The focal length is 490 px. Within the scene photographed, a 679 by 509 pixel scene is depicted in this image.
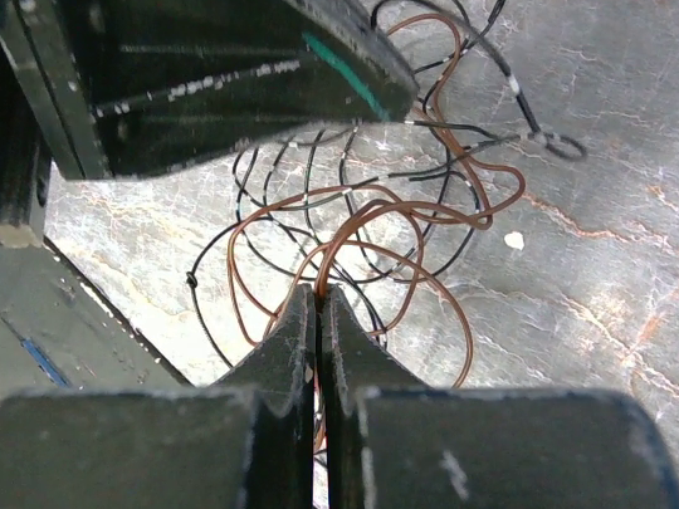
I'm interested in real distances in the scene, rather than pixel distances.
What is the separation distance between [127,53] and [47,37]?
21 millimetres

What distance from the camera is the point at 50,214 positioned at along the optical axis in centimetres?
29.2

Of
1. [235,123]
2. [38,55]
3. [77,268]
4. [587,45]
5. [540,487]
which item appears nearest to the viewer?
[540,487]

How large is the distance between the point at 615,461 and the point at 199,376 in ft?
0.794

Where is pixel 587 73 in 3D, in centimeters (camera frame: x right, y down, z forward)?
(8.9, -6.5, 17.6)

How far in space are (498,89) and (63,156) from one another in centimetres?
15.4

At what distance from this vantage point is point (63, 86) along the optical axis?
83 mm

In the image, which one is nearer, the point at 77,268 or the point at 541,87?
the point at 541,87

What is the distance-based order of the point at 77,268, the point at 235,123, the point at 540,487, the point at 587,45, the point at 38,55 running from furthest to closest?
1. the point at 77,268
2. the point at 587,45
3. the point at 235,123
4. the point at 38,55
5. the point at 540,487

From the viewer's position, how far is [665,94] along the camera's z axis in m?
0.167

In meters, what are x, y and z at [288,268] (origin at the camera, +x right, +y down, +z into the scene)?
(-0.024, 0.006, 0.228)

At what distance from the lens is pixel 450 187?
0.197m

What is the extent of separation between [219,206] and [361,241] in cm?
7.9

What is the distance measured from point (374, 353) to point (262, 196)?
152 millimetres

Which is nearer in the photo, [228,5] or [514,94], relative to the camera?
[228,5]

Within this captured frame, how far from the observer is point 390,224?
0.681 feet

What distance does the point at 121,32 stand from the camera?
0.091 meters

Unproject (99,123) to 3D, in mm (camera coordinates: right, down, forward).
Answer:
(-48, -26, 95)

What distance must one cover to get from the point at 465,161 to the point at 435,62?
4.3 centimetres

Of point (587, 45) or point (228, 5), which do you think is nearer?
point (228, 5)

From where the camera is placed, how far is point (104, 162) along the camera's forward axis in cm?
10.2

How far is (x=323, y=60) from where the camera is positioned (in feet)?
0.350

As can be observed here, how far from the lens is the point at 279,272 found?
230 mm
